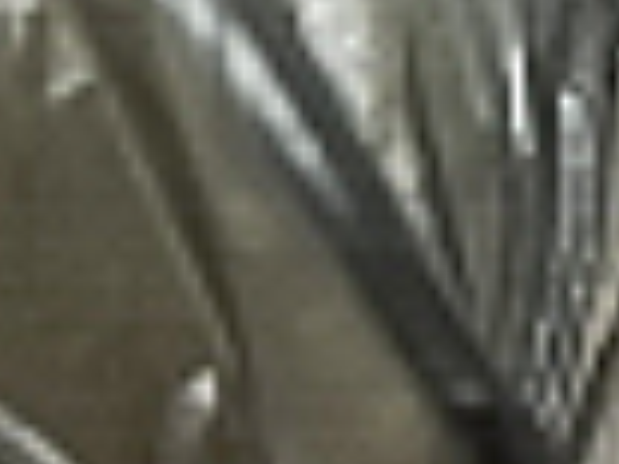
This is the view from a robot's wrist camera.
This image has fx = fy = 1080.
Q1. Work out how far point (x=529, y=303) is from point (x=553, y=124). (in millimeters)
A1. 24 mm

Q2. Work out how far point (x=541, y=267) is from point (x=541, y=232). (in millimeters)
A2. 4 mm

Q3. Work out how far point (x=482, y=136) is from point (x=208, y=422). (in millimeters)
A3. 48 mm

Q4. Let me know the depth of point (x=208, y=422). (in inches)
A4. 5.2 in

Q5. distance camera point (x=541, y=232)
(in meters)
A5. 0.137 m

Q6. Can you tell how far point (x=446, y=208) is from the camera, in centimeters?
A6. 13.2 cm

